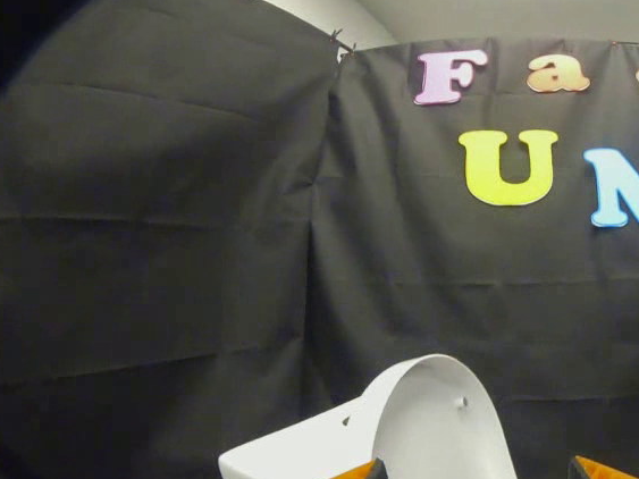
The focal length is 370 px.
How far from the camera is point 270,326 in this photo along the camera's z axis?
109.1 cm

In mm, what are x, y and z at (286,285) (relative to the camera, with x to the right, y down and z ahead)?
(-106, 156, 1164)

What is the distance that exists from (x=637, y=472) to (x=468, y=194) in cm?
116.8

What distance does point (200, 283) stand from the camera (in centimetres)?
98.8

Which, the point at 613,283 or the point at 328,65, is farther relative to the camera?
the point at 328,65

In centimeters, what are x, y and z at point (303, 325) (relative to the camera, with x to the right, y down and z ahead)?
(-6.0, 30.5, 117.9)

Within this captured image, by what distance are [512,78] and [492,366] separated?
1.241 m

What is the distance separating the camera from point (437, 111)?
1.293 meters

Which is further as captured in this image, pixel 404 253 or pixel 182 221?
pixel 404 253

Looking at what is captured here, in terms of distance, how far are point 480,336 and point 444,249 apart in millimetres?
325

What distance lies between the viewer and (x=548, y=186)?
3.262ft

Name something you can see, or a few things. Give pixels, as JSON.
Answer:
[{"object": "tank", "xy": [283, 465]}]

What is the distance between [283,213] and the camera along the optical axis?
4.026ft

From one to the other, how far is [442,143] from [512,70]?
517 mm

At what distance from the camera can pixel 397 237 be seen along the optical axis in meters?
1.163

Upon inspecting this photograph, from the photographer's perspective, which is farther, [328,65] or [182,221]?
[328,65]

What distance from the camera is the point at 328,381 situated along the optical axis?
3.693ft

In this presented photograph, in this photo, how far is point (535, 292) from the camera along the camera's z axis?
909 mm
